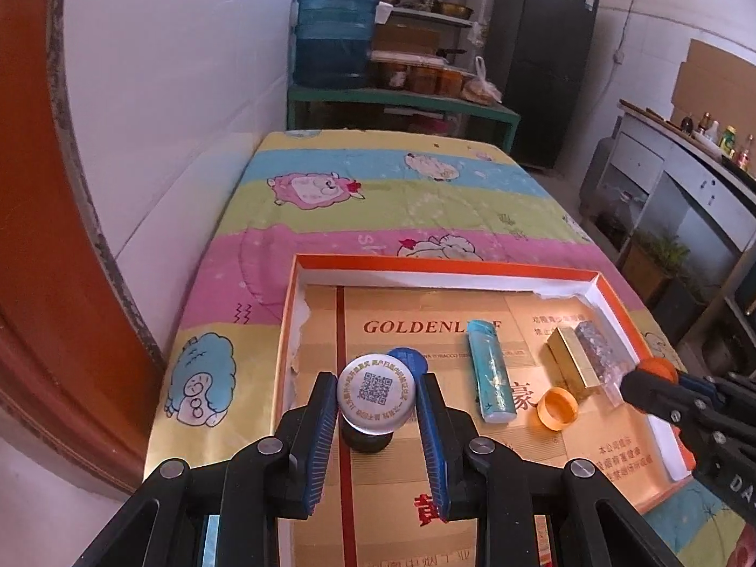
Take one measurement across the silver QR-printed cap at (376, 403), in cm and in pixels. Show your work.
True size ≈ 3.1 cm
Edges: (376, 353), (376, 435)
Apparent size = 435 - 353 = 82 px
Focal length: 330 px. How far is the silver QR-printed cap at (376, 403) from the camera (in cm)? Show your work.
Depth = focal length × true size / apparent size = 330 × 3.1 / 82 = 12.5 cm
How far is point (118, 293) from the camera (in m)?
0.17
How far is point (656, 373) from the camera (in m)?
0.12
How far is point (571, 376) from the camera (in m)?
0.22
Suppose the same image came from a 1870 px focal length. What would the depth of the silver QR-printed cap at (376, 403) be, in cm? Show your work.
Depth = focal length × true size / apparent size = 1870 × 3.1 / 82 = 70.7 cm
